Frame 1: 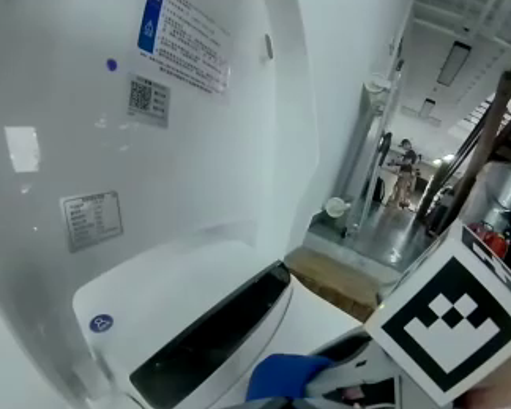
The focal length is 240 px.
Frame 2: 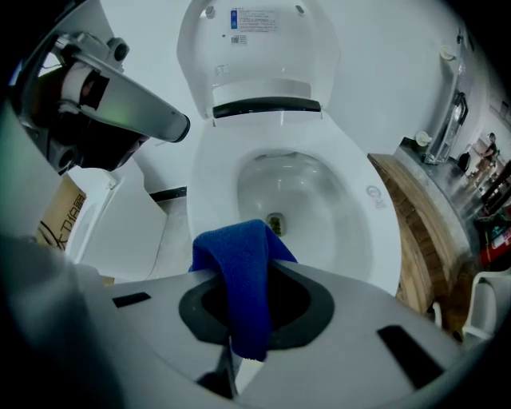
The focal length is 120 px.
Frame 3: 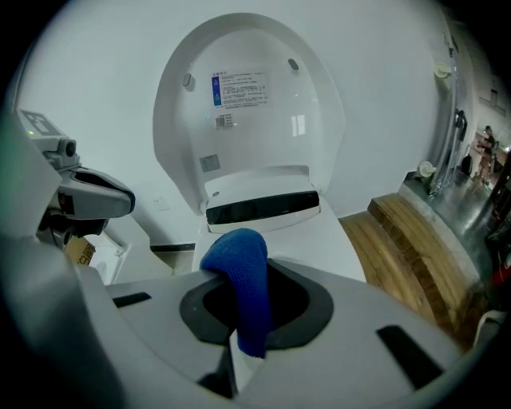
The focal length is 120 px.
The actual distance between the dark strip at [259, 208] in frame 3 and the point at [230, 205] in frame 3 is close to 7.4cm.
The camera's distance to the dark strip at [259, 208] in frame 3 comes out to 29.4cm.
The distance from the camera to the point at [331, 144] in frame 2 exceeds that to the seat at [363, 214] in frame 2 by 9.0cm.
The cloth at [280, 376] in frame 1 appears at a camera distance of 15.3cm.
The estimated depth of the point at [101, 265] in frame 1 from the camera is 17.8cm.
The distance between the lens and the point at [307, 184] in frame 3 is 33.3cm.
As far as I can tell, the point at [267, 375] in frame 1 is 16.2cm from the camera.
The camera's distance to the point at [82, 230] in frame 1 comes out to 16.5cm.
